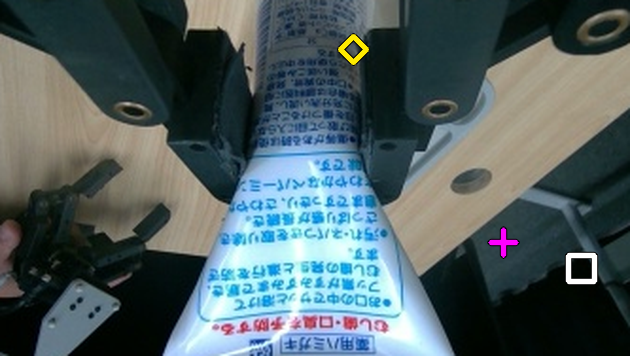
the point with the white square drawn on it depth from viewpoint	2.12 m
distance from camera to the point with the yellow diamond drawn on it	0.10 m
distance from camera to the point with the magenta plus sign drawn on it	1.99 m
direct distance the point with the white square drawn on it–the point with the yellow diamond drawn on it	2.52 m
